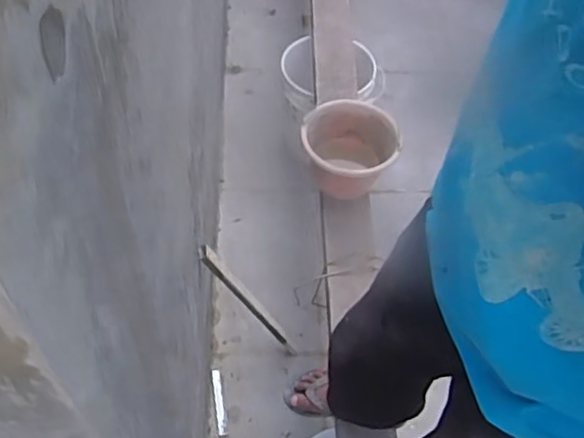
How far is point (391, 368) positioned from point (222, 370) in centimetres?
81.6

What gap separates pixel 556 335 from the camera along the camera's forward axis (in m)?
0.39

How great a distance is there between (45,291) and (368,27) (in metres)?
2.29

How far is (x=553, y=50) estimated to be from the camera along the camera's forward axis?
0.912 ft

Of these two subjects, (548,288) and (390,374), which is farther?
(390,374)

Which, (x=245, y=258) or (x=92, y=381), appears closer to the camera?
(x=92, y=381)

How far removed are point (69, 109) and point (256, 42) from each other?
2067mm

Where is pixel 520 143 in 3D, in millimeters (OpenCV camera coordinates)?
(111, -36, 312)

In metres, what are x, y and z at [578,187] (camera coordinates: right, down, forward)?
(0.140, -0.015, 0.313)

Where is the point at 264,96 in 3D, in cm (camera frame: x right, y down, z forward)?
(-9.8, -42.4, 222.4)

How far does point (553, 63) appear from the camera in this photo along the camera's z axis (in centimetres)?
28.1

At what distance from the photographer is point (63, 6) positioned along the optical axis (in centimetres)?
31.9

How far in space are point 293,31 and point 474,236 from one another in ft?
6.93

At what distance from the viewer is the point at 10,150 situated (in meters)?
0.25

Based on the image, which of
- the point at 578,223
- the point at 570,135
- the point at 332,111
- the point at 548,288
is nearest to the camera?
the point at 570,135

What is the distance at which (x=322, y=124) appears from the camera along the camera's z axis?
1529mm

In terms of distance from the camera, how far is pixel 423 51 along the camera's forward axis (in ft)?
8.00

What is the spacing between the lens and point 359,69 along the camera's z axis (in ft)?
6.07

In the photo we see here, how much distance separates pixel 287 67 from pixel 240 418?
99.6cm

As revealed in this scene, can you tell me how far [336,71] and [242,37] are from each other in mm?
638

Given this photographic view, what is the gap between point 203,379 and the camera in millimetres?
1604

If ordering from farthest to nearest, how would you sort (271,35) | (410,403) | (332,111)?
(271,35)
(332,111)
(410,403)

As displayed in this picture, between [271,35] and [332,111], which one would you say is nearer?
[332,111]
